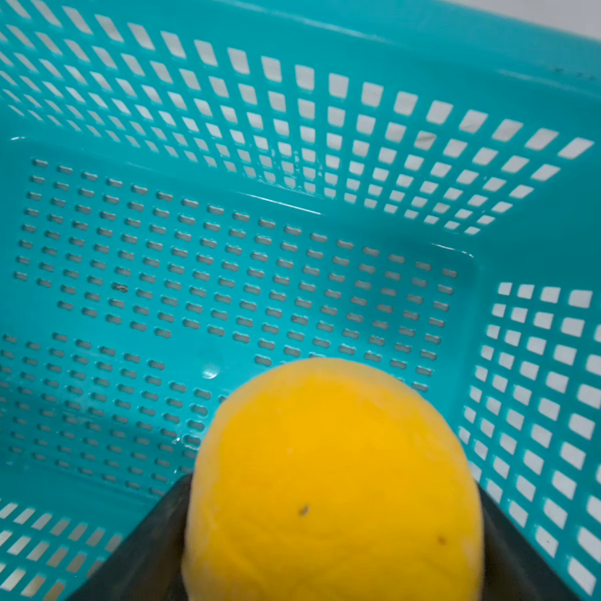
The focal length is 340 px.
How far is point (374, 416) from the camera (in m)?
0.072
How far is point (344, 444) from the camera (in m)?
0.068
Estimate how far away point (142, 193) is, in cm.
19.4
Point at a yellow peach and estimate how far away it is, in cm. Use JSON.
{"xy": [332, 483], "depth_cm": 6.4}
